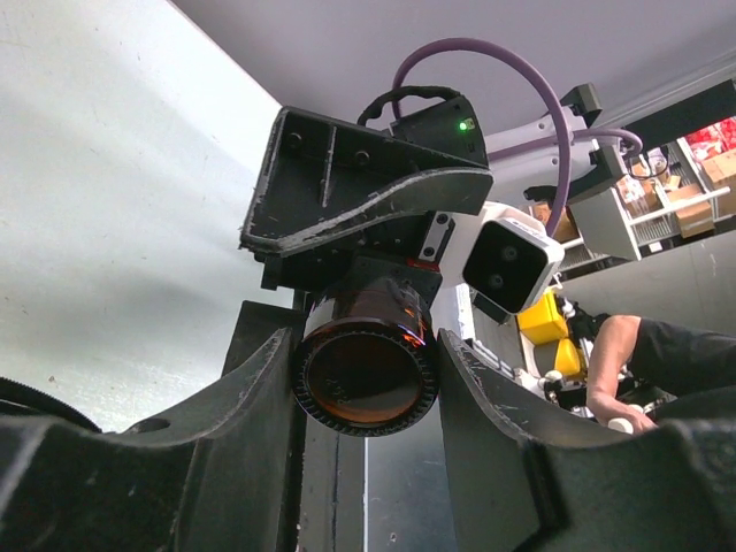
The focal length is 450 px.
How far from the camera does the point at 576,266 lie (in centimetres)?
400.0

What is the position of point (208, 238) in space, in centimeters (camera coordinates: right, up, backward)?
(-19.6, 4.9, -53.7)

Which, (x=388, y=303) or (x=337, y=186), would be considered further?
(x=337, y=186)

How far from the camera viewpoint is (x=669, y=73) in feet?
2.602

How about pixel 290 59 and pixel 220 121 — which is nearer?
pixel 220 121

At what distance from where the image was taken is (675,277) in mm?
3600

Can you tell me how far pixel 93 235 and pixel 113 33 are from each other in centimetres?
26.3

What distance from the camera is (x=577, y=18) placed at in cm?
70.2

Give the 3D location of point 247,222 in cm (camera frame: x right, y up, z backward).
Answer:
(-4.0, 1.9, -14.6)

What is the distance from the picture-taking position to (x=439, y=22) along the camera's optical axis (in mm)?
701

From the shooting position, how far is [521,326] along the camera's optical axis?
3961 millimetres

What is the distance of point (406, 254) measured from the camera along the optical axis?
24.0 centimetres

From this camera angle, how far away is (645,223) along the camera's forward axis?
3524 millimetres

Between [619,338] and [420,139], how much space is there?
79.7 centimetres

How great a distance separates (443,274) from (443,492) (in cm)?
65.0

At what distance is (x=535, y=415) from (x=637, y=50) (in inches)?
35.06

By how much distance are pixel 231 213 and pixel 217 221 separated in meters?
0.031

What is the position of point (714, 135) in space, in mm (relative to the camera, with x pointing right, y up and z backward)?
(2428, 1024, -3152)

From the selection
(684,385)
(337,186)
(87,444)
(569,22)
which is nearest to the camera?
(87,444)

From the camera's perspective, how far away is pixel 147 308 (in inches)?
17.47

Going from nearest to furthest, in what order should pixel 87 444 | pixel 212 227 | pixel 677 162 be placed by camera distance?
pixel 87 444, pixel 212 227, pixel 677 162

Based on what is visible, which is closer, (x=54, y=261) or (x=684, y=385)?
(x=54, y=261)

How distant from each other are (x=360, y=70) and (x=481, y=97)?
228 mm
